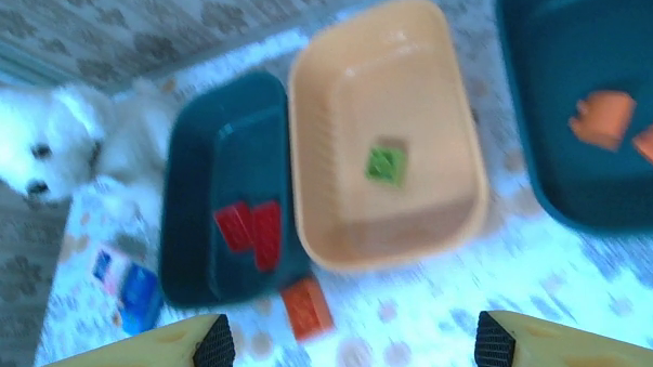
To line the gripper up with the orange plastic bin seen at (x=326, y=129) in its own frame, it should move 2.3 centimetres left and 7.7 centimetres down.
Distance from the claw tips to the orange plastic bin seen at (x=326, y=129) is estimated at 36.4 centimetres.
